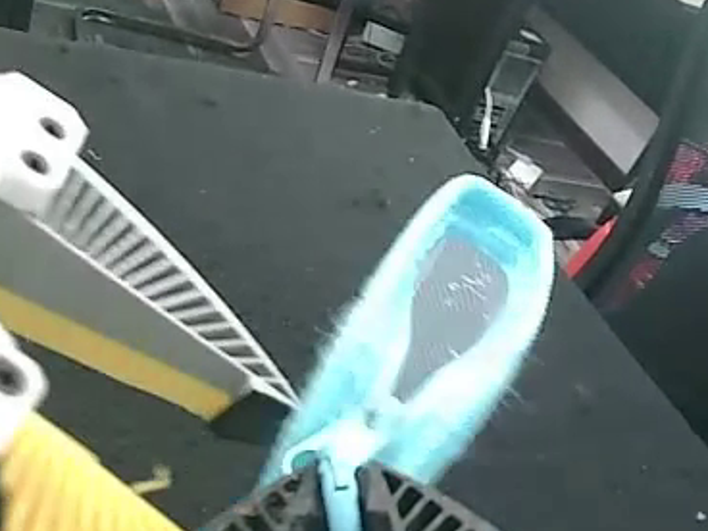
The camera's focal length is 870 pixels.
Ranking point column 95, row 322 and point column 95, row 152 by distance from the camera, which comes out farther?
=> point column 95, row 152
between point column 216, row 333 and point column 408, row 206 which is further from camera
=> point column 408, row 206
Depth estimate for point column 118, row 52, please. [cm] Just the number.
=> 62.1
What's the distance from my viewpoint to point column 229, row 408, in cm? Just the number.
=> 18.9
